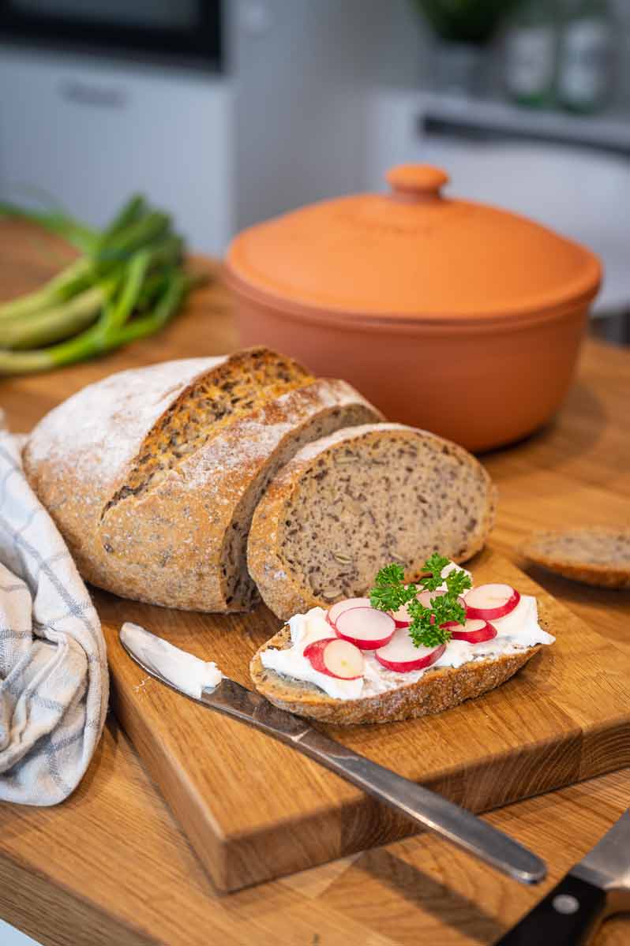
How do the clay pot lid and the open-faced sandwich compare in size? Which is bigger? The clay pot lid.
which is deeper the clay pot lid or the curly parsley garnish The clay pot lid.
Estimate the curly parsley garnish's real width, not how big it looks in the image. 0.045 m.
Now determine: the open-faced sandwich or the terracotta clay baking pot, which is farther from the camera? The terracotta clay baking pot.
